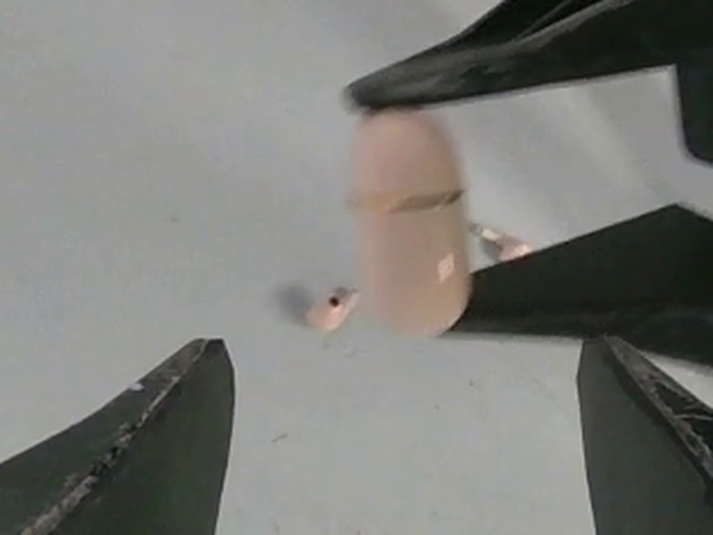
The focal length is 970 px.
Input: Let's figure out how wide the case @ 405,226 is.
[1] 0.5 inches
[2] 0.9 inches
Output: 2
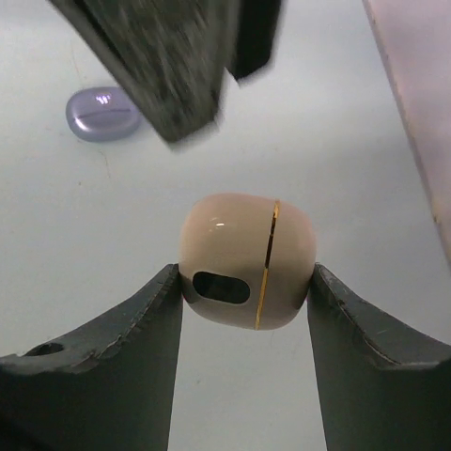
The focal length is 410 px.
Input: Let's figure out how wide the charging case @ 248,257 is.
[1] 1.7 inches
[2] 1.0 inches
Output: 1
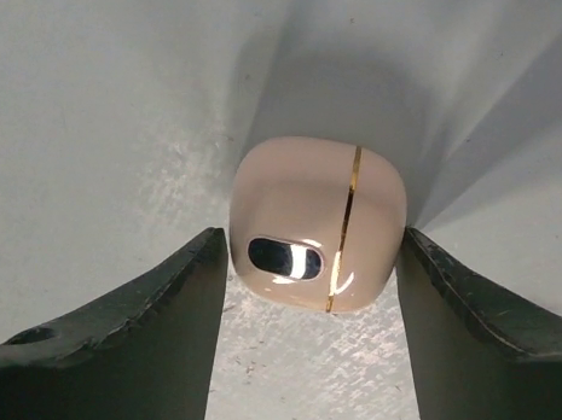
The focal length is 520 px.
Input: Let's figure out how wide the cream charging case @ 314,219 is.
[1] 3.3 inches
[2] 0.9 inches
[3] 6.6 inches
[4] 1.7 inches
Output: 4
